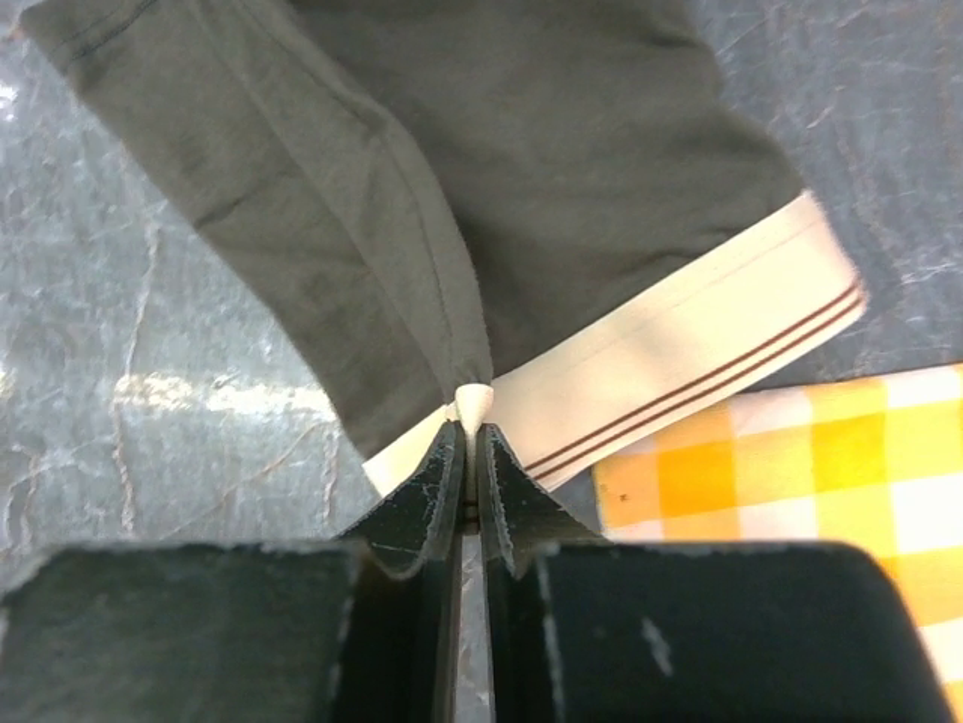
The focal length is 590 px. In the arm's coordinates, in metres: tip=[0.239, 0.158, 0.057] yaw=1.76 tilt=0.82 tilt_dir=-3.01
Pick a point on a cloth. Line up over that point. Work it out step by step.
Cloth: pixel (853, 463)
Spot straight below the gripper: (471, 445)
Gap right in the image: about 0.130 m
Gap up in the image: about -0.016 m
Image right, in the arm's axes = (cos(yaw), sin(yaw)) = (cos(1.76), sin(1.76)) = (-0.188, 0.982)
Image up, in the arm's axes = (-sin(yaw), cos(yaw)) = (-0.982, -0.188)
Move = gap right * image right + gap up * image up = 0.130 * (-0.188, 0.982) + (-0.016) * (-0.982, -0.188) = (-0.009, 0.131) m
Goal = tip + move = (0.239, 0.158) + (-0.009, 0.131) = (0.230, 0.289) m
Length of the move = sqrt((-0.009)^2 + 0.131^2) = 0.131 m
Lined up already (within 0.02 m)? 0.131 >= 0.02, so no
